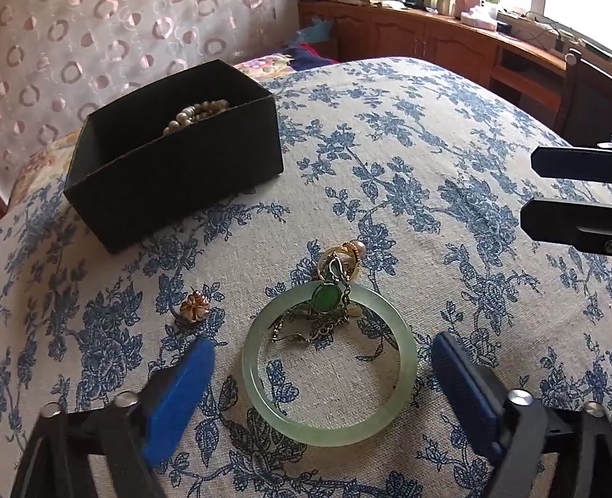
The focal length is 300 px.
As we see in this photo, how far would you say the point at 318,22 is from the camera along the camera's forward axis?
5.152ft

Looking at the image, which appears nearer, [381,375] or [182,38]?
[381,375]

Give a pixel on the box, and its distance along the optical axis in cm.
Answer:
(178,168), 15.0 cm

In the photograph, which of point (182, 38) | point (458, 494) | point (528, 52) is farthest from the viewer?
point (182, 38)

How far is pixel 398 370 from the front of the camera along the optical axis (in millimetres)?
113

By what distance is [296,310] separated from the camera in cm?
13.1

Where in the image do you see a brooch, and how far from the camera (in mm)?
(194,307), 132 mm

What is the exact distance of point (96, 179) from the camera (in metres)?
0.125

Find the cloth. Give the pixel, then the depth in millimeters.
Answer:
(470, 197), 170 millimeters

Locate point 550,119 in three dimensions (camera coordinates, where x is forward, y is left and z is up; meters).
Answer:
(0.824, -0.983, 0.538)

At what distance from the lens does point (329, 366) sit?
11.7 cm

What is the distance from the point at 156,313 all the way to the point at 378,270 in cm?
11.4

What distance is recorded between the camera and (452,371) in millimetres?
86

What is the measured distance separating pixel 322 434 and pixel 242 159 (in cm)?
14.8

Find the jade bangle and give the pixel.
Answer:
[330,365]

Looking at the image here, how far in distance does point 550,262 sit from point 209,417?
0.201 metres

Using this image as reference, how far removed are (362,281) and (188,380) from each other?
0.090 m

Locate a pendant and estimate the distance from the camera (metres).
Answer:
[324, 298], 0.124 metres

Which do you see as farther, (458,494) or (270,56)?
(270,56)

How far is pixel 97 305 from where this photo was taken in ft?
0.464

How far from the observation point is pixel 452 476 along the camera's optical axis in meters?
0.081

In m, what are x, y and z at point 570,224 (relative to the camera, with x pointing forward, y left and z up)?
(0.079, -0.099, 0.010)
